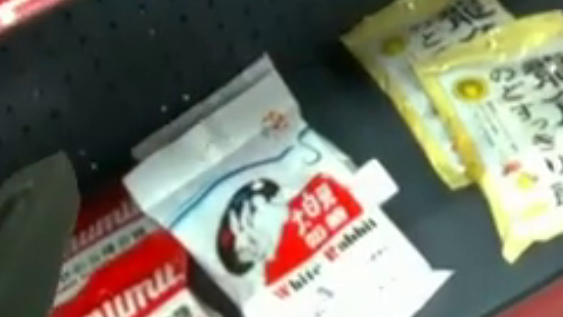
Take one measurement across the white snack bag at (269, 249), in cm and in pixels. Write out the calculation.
Physical span ≈ 11.6 cm
Edge pixels: (223, 290), (350, 181)
Span in pixels = √((350 - 223)² + (290 - 181)²) = 167 px
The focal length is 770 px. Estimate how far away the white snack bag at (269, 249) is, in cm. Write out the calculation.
Depth = focal length · physical span / span in pixels = 770 · 11.6 / 167 = 53.5 cm
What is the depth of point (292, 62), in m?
0.665
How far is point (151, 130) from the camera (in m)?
0.643
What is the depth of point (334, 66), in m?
0.660
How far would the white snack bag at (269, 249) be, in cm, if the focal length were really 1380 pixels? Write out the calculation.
Depth = focal length · physical span / span in pixels = 1380 · 11.6 / 167 = 95.9 cm
